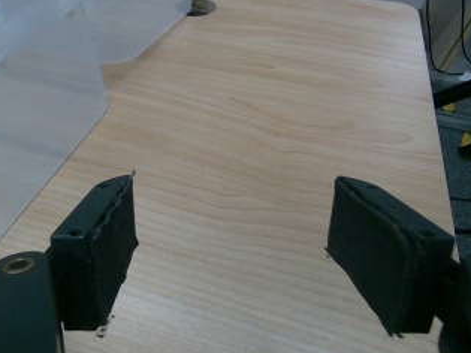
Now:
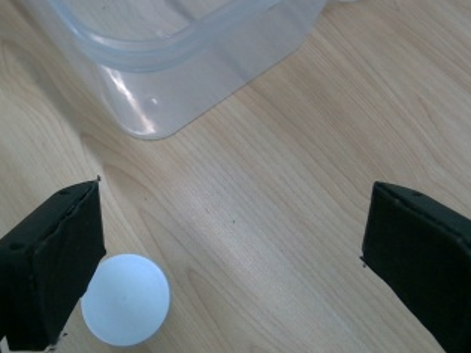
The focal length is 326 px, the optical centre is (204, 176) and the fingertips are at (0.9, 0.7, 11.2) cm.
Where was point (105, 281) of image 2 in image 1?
out of view
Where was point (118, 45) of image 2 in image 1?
out of view
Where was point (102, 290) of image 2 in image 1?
out of view
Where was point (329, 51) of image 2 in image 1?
[136, 101]
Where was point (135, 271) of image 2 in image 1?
out of view
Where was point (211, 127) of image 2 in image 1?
[41, 215]
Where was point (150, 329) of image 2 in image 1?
out of view
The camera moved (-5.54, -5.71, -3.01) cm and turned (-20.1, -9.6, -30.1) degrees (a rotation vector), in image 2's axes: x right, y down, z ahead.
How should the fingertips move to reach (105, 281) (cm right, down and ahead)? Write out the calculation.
In image 1: out of view, so can't triangulate
Depth by eye ≈ 15.2 cm
Right of the camera = (x - centre x) × depth / focal length = (105 - 204) × 15.2 / 326 = -4.6 cm
Down from the camera = (y - centre y) × depth / focal length = (281 - 176) × 15.2 / 326 = 4.9 cm
Offset = (right, down, depth) - fingertips = (-4.6, 4.9, 15.2) - (0.9, 0.7, 11.2) = (-5.5, 4.2, 4.0) cm
Is that point where the fingertips would close? no
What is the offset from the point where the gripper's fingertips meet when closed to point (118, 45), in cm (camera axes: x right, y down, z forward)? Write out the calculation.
In image 1: out of view, so can't triangulate
Depth by eye ≈ 13.1 cm
Right of the camera = (x - centre x) × depth / focal length = (118 - 204) × 13.1 / 326 = -3.5 cm
Down from the camera = (y - centre y) × depth / focal length = (45 - 176) × 13.1 / 326 = -5.3 cm
Offset = (right, down, depth) - fingertips = (-3.5, -5.3, 13.1) - (0.9, 0.7, 11.2) = (-4.4, -6.0, 1.9) cm
Is that point where the fingertips would close? no
